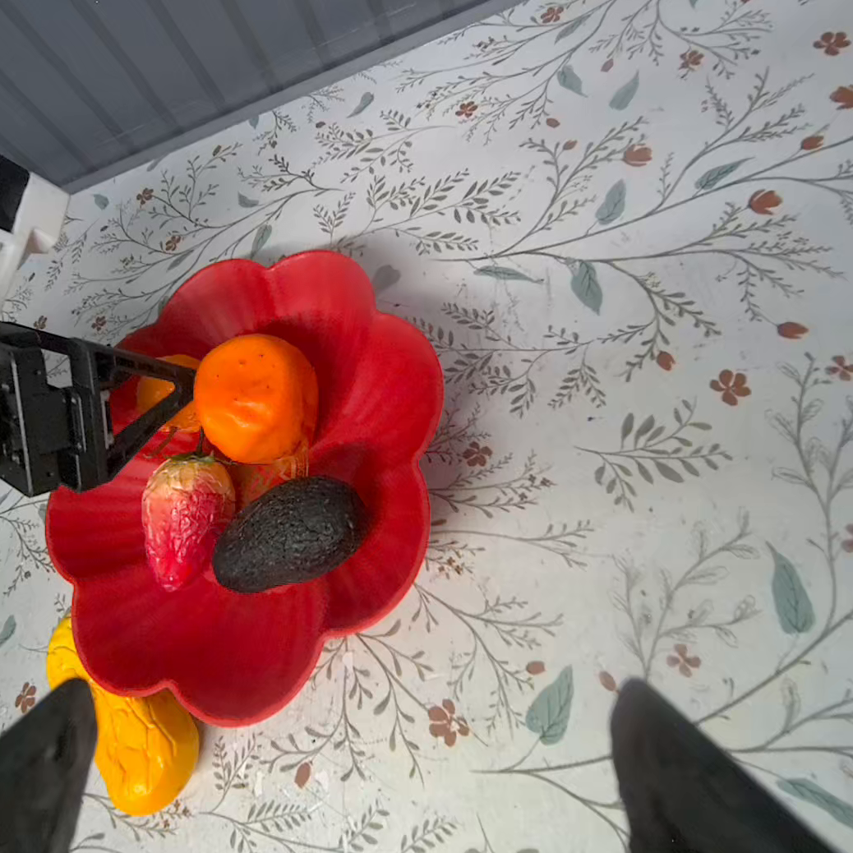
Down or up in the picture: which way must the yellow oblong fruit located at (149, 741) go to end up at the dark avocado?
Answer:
Up
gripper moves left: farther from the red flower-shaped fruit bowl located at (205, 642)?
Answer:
No
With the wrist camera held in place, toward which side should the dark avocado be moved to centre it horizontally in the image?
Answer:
Right
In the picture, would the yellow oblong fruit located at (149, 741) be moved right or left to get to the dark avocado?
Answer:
Right
